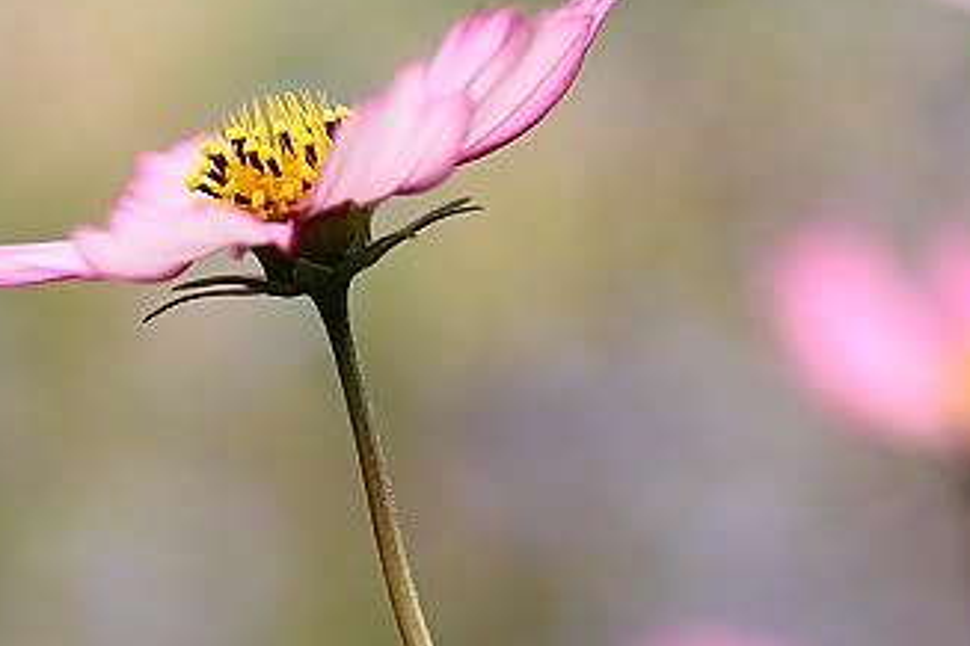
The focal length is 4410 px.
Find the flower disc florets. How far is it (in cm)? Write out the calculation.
Location: (268, 155)
Edges: (197, 194), (348, 108)
Span in pixels = √((348 - 197)² + (194 - 108)²) = 174 px
Real span ≈ 1.6 cm
Depth = focal length · real span / span in pixels = 4410 · 1.6 / 174 = 40.6 cm
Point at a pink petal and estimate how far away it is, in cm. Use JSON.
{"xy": [117, 244], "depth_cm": 37.8}
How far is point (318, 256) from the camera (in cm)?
39.0
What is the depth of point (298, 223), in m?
0.39
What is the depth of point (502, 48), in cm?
38.0
